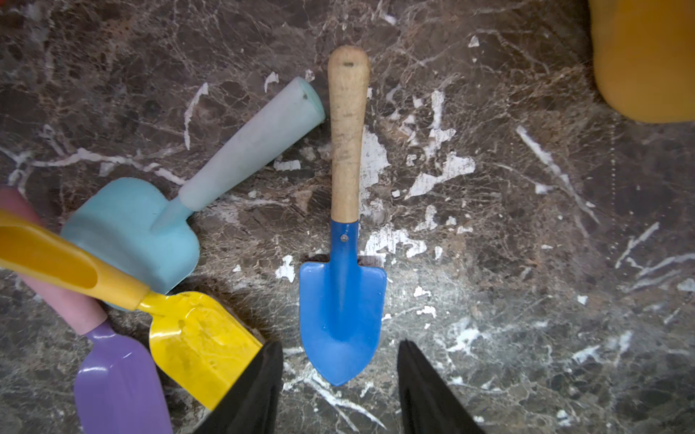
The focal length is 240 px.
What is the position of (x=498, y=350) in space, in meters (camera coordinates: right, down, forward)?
(0.120, 0.095, 0.183)

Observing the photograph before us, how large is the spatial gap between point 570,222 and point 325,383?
8.21 inches

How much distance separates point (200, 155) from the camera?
16.6cm

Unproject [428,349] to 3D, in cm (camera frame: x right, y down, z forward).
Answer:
(6.8, 9.5, 18.4)

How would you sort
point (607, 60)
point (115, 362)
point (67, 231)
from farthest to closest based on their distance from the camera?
point (115, 362) > point (67, 231) > point (607, 60)

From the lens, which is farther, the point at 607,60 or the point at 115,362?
the point at 115,362

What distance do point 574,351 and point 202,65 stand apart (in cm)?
32.4

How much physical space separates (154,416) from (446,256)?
23.4 centimetres

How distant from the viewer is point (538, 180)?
0.16 meters

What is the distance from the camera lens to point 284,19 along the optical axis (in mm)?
152

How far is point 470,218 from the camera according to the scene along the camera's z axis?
168 millimetres

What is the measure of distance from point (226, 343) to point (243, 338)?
0.54 inches

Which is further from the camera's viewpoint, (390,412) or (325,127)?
(390,412)

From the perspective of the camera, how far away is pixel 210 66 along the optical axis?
157mm

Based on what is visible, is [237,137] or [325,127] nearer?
[237,137]

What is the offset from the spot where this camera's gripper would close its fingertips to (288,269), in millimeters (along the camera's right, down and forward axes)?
(-37, -14, 82)

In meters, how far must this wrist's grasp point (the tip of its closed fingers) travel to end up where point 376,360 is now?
0.11

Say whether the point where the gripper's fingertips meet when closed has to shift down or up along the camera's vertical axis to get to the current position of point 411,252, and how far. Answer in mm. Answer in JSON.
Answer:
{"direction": "up", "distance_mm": 26}

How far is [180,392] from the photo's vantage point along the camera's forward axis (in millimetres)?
196

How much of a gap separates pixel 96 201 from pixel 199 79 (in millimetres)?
98

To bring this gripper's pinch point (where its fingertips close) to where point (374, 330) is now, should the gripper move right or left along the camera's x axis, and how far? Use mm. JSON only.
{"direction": "right", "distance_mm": 25}

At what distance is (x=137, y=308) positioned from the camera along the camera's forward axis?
16.3 cm

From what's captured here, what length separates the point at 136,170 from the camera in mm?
169

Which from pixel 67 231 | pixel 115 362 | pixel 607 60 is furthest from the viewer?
pixel 115 362

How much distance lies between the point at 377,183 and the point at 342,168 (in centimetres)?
3.4

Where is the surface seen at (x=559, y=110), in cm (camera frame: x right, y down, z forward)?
(14.1, -6.4, 15.6)

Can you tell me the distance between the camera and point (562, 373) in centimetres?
18.5
